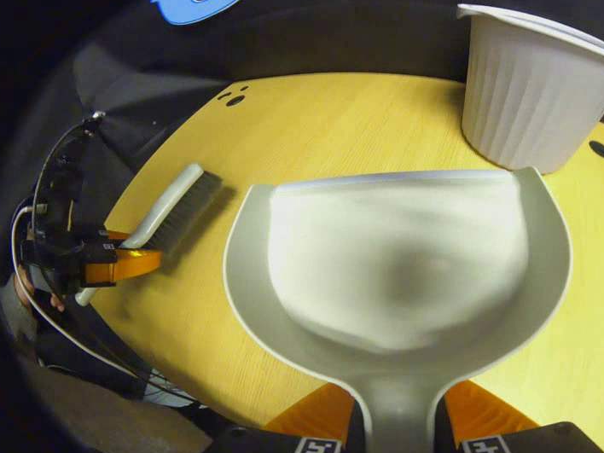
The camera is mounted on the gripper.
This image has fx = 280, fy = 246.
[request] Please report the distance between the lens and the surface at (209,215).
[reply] 42.9 cm.
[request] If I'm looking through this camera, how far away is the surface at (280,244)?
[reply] 19.9 cm.
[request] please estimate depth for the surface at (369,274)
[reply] 16.7 cm.
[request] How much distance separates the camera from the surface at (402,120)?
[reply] 42.5 cm.
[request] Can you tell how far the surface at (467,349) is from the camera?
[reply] 11.4 cm.
